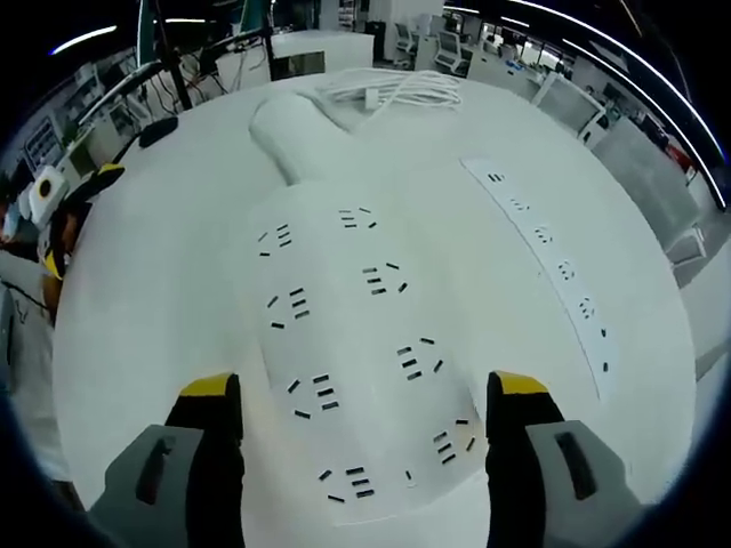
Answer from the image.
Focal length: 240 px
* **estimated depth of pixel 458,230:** 18.4 cm
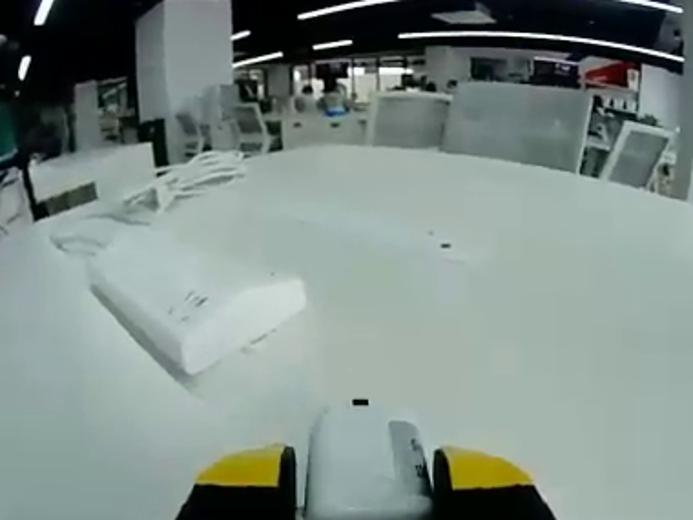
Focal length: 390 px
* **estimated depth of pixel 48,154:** 407.2 cm
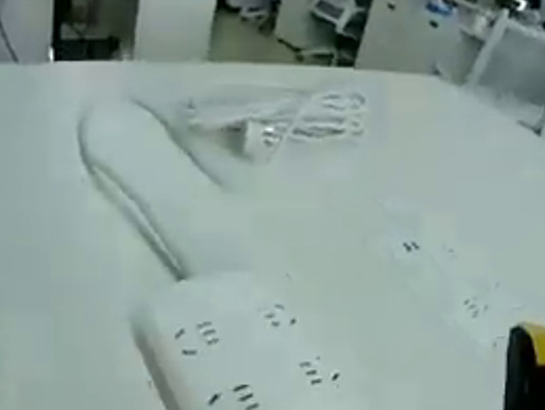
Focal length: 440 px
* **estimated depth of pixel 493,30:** 138.0 cm
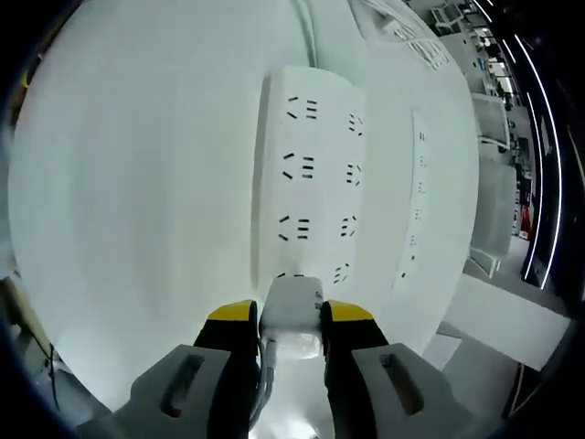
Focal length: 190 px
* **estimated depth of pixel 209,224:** 14.6 cm
